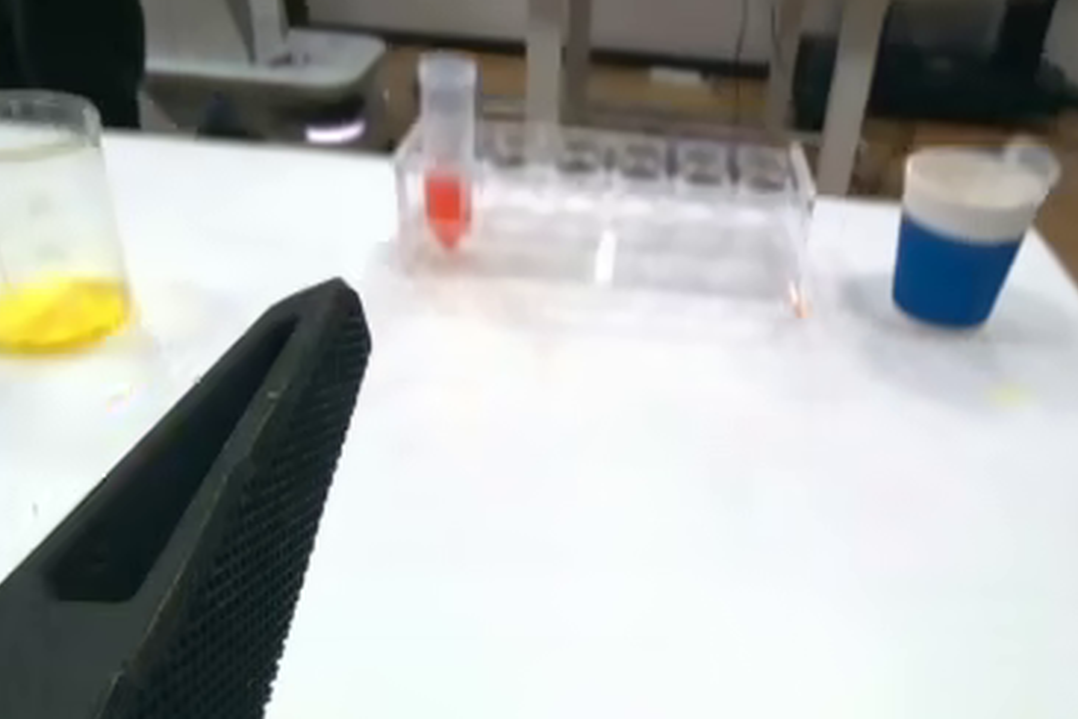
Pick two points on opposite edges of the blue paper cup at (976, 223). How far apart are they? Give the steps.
True size: about 10.7 cm
Opposite edges: (965, 329), (984, 150)
Size in the image = sqrt((984 - 965)^2 + (329 - 150)^2) = 180 px
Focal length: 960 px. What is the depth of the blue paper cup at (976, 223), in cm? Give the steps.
Distance from the camera = focal length * true size / size in the image = 960 * 10.7 / 180 = 57.1 cm
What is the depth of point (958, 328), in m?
0.580
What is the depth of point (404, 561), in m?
0.385
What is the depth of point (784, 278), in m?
0.588
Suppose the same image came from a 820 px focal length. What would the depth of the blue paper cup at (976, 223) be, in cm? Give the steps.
Distance from the camera = focal length * true size / size in the image = 820 * 10.7 / 180 = 48.7 cm
